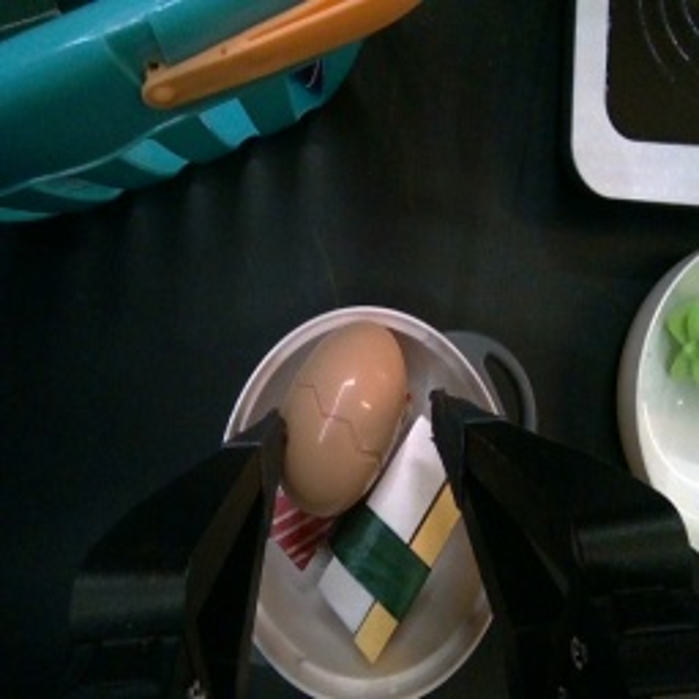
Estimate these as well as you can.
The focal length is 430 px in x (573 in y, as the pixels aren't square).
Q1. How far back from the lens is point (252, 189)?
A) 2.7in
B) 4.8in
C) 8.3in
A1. C

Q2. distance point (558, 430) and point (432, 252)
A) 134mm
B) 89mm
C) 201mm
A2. B

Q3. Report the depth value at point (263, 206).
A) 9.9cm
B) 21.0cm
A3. B

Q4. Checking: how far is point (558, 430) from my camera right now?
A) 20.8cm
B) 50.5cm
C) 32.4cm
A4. A

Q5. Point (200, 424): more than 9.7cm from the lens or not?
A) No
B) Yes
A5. B

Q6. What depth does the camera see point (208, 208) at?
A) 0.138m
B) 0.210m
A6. B

